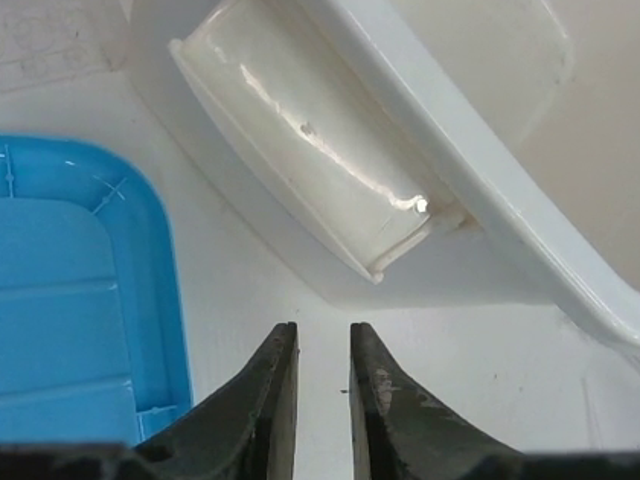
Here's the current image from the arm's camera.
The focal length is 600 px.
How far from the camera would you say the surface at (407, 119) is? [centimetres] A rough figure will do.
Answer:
14 centimetres
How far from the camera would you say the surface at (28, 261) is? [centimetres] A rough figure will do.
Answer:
24 centimetres
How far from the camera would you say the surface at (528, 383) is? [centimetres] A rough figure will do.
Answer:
36 centimetres
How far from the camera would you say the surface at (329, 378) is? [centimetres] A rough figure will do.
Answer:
30 centimetres
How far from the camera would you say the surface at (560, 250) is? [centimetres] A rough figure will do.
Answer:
14 centimetres
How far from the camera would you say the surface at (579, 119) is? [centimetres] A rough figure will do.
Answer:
38 centimetres
